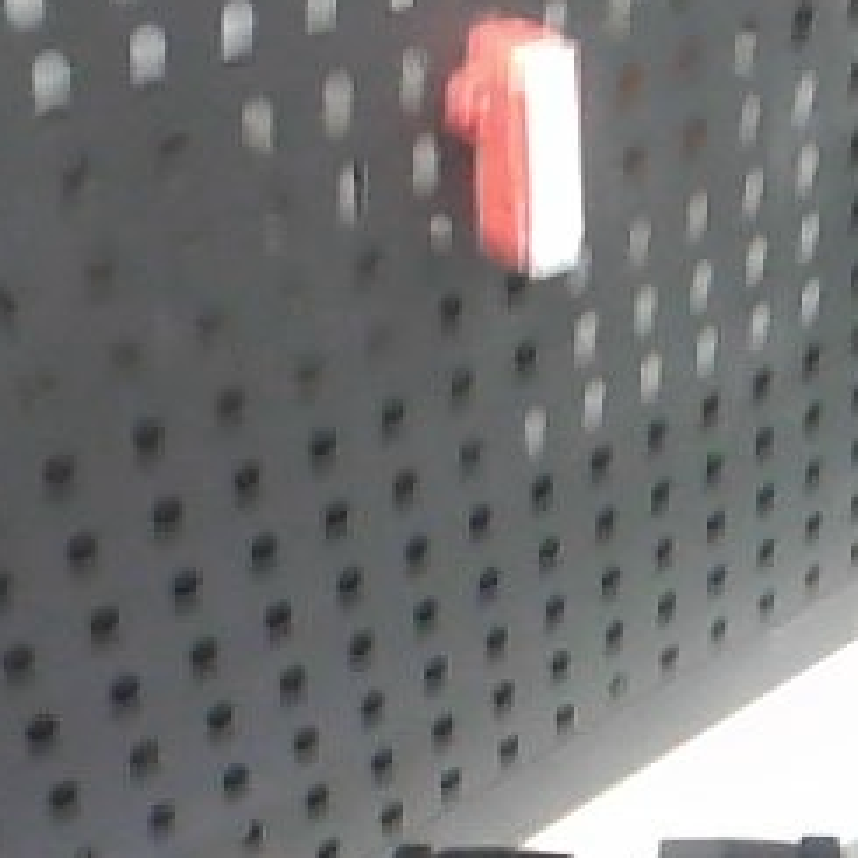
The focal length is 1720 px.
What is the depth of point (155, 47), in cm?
28.0
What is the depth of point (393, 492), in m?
0.35
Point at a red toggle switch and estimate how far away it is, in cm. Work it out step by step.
Pixel: (516, 96)
Endpoints: (509, 18), (519, 270)
Span in pixels = √((519 − 509)² + (270 − 18)²) = 252 px
Actual span ≈ 4.5 cm
Depth = focal length × actual span ÷ span in pixels = 1720 × 4.5 ÷ 252 = 30.7 cm
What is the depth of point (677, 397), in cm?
38.7
